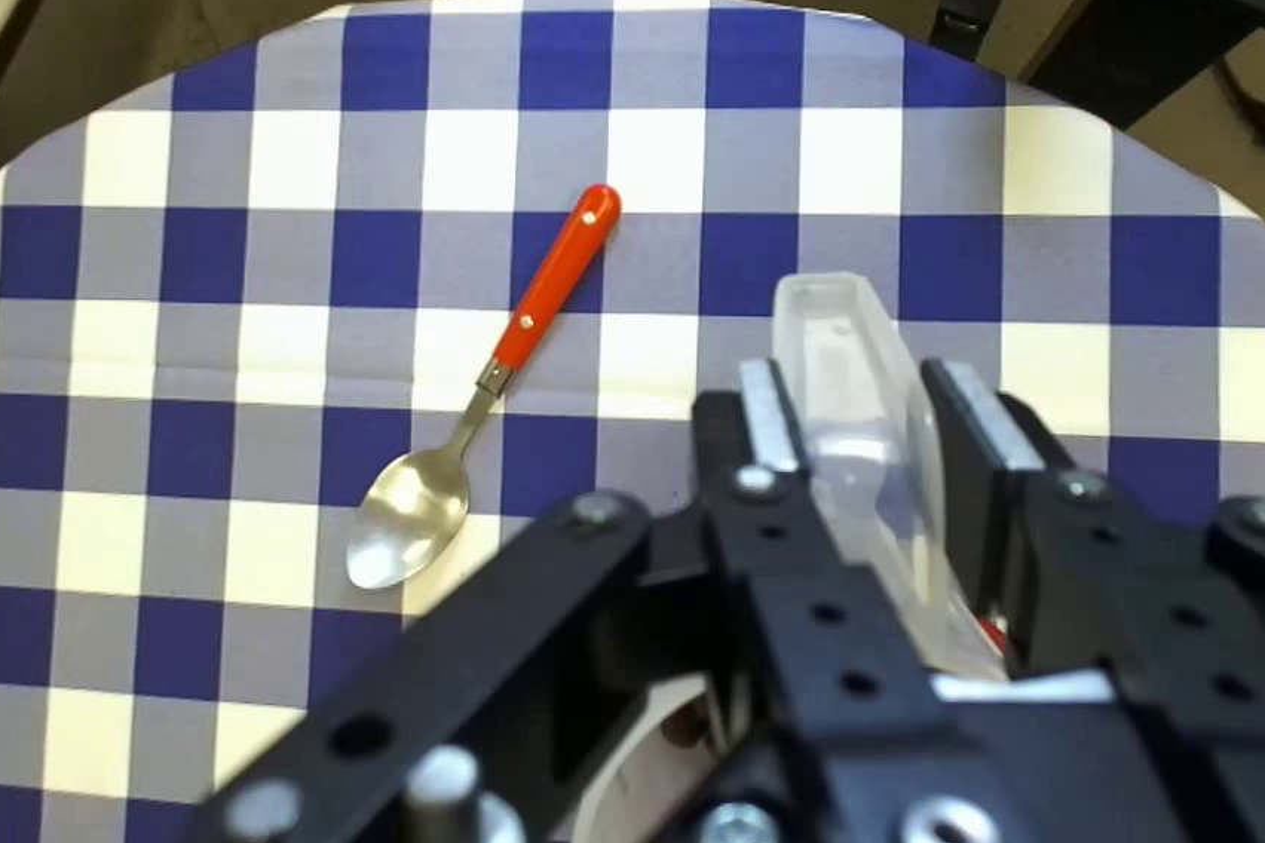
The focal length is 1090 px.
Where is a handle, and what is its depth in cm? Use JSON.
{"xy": [599, 207], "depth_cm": 47.0}
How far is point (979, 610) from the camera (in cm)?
14.3
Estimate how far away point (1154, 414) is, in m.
0.434
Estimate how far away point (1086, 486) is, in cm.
12.9
